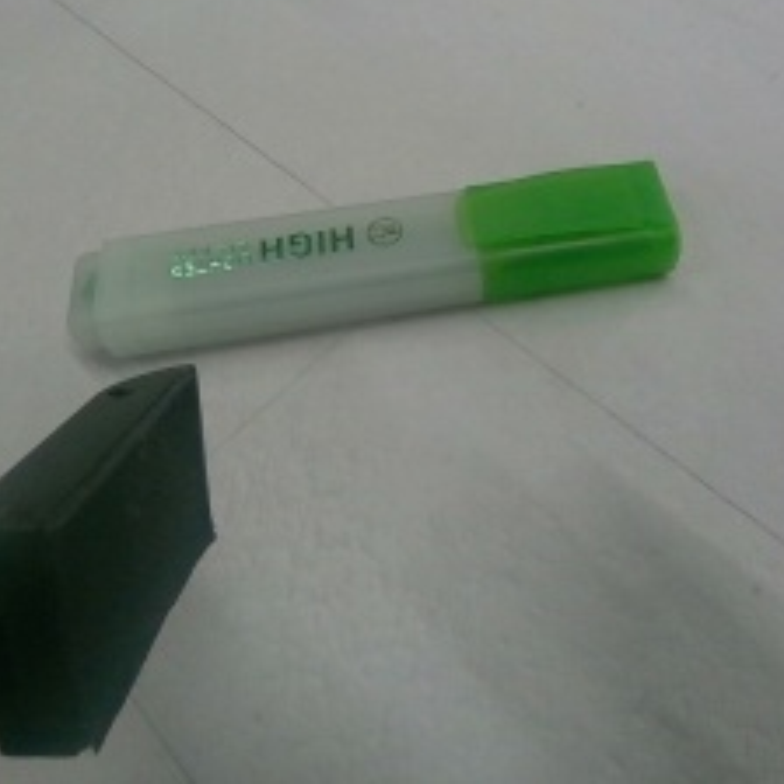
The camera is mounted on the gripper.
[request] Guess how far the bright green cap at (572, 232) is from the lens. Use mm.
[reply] 149 millimeters
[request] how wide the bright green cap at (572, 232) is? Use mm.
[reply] 25 millimeters
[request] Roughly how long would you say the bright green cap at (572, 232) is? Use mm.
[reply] 40 millimeters
